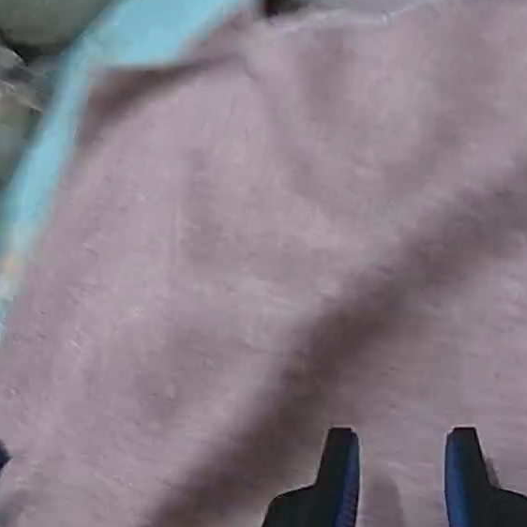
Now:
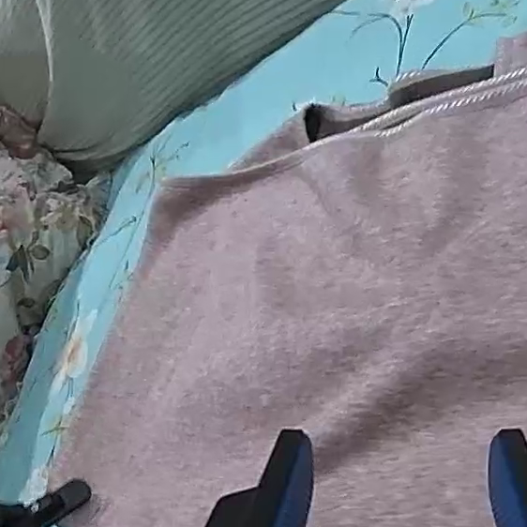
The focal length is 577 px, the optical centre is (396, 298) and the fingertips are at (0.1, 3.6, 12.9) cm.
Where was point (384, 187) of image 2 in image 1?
[354, 98]
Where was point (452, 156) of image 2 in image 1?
[451, 62]
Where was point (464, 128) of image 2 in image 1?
[471, 24]
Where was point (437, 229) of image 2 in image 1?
[417, 165]
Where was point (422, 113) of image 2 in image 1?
[416, 1]
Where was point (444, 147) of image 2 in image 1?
[442, 49]
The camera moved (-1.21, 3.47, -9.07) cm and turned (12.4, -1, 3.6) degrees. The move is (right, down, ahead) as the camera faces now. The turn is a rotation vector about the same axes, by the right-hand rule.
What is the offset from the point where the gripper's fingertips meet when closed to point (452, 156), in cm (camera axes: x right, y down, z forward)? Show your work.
Match in image 1: (451, 62)
Lens distortion: too large to triangulate
Depth ≈ 27.3 cm
Right of the camera ≈ 2.7 cm
Down from the camera ≈ -6.9 cm
Offset = (right, down, depth) − fingertips = (2.7, -6.9, 27.3) − (0.1, 3.6, 12.9) = (2.6, -10.5, 14.4) cm
Would the fingertips close on that exact spot? no
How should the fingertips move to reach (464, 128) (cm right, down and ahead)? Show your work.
Match in image 1: (471, 24)
Lens distortion: too large to triangulate
Depth ≈ 27.9 cm
Right of the camera ≈ 3.4 cm
Down from the camera ≈ -8.5 cm
Offset = (right, down, depth) − fingertips = (3.4, -8.5, 27.9) − (0.1, 3.6, 12.9) = (3.3, -12.1, 15.0) cm
Would the fingertips close on that exact spot? no
